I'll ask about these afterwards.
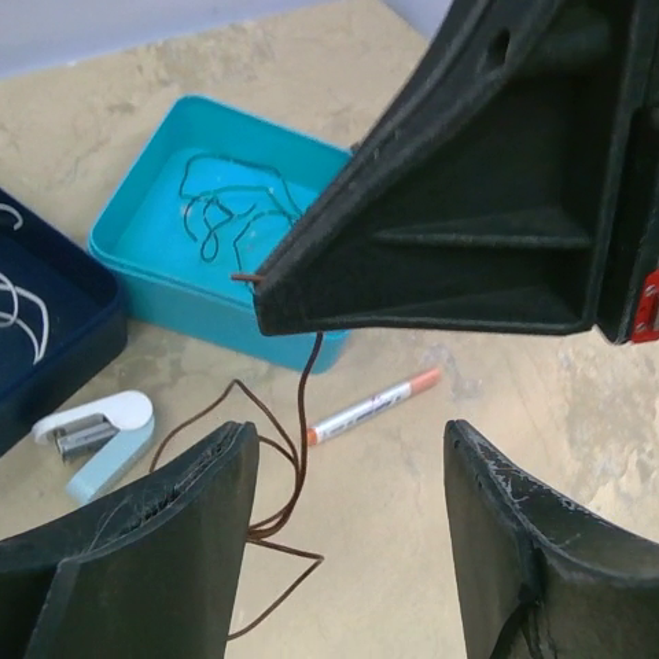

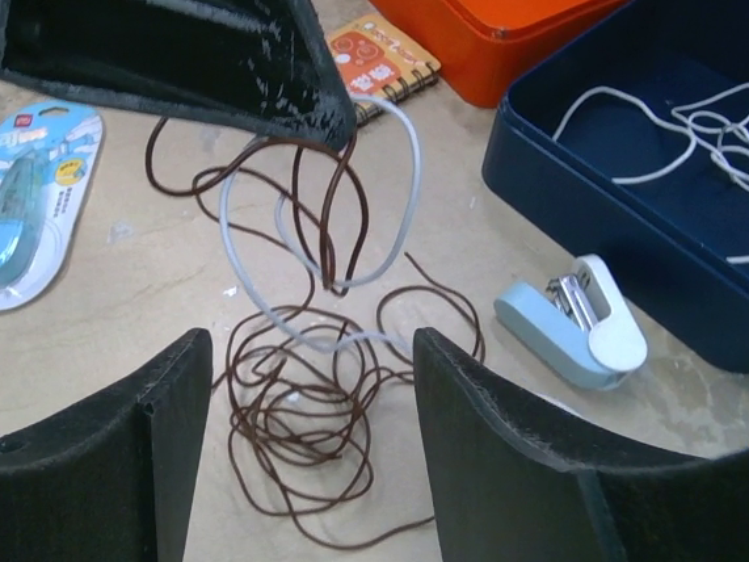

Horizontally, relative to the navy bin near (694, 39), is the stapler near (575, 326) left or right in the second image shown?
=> Left
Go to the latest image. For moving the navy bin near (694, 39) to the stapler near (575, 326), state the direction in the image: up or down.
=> Down
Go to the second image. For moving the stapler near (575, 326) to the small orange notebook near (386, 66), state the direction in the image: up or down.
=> Up
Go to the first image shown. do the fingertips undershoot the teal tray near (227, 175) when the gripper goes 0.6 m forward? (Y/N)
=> N
